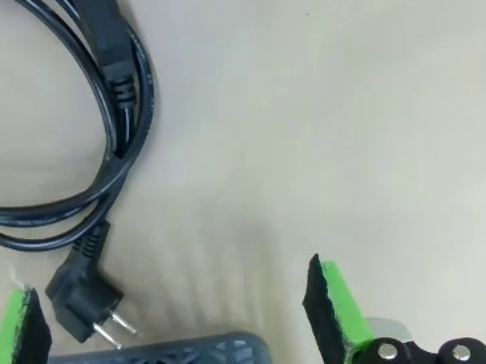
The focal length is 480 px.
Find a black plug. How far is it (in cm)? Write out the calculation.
Pixel: (84, 299)
Opposite edges: (51, 300), (111, 285)
Apparent span = √((111 - 51)² + (300 - 285)²) = 62 px
Physical span ≈ 3.4 cm
Depth = focal length × physical span / apparent span = 480 × 3.4 / 62 = 26.3 cm
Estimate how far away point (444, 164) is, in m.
0.231
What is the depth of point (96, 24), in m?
0.187
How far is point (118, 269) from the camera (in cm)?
26.7
